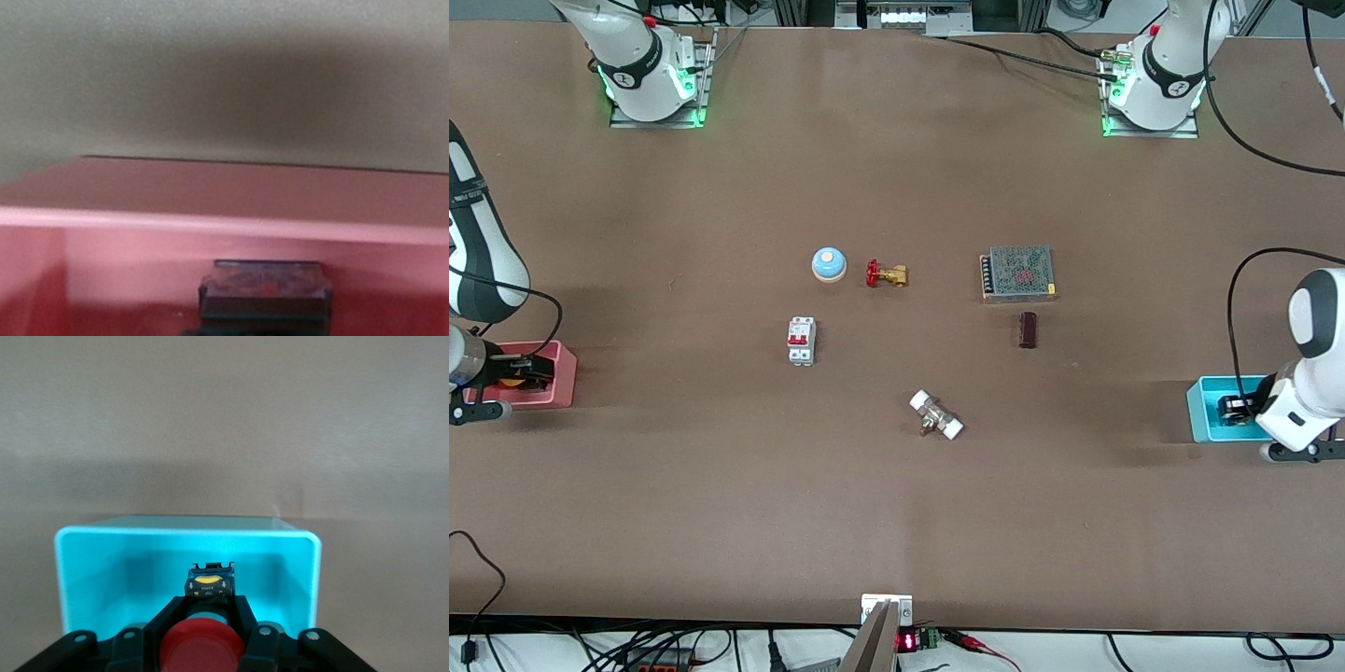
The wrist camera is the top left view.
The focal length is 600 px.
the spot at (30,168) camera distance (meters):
0.19
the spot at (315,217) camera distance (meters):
0.12
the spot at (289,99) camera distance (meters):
0.17
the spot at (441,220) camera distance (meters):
0.12
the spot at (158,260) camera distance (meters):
0.19
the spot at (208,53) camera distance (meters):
0.17
